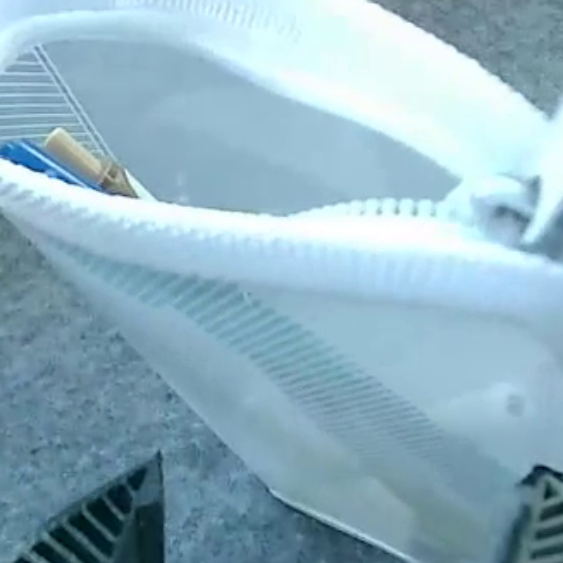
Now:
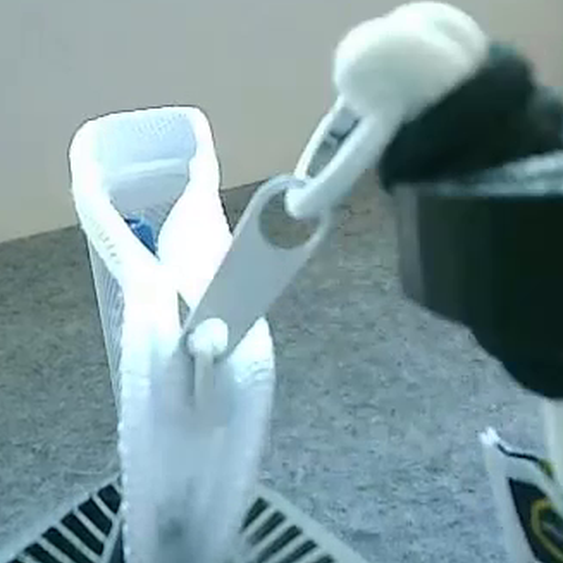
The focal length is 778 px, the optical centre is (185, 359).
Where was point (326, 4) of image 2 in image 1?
out of view
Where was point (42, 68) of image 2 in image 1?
out of view
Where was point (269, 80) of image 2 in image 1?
out of view
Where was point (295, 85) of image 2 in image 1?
out of view
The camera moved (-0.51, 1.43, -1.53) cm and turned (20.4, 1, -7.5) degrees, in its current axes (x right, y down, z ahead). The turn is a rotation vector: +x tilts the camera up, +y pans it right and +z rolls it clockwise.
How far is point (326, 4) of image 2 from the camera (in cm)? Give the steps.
Match in image 1: out of view, so can't triangulate
Depth ≈ 58.7 cm
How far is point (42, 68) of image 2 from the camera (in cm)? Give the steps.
Match in image 1: out of view, so can't triangulate
Depth ≈ 54.6 cm
